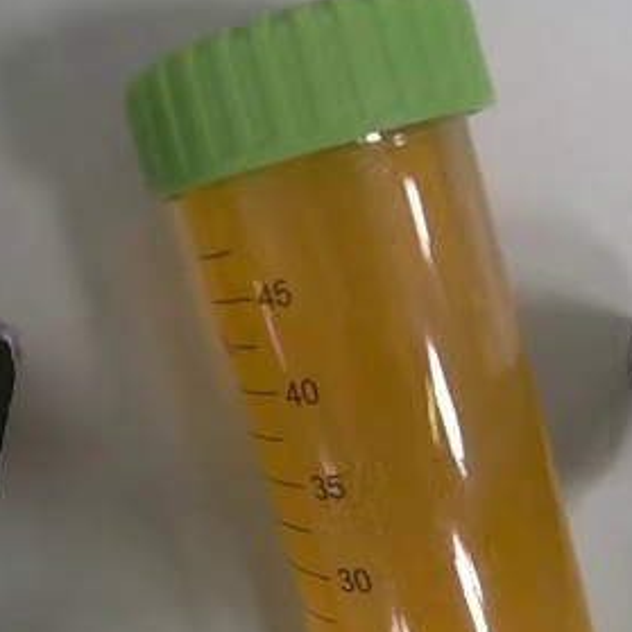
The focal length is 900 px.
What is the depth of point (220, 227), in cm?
8.5
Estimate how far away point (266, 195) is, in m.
0.082
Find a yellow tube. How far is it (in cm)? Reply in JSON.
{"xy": [349, 257], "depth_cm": 8.1}
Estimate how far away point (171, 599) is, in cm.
10.6
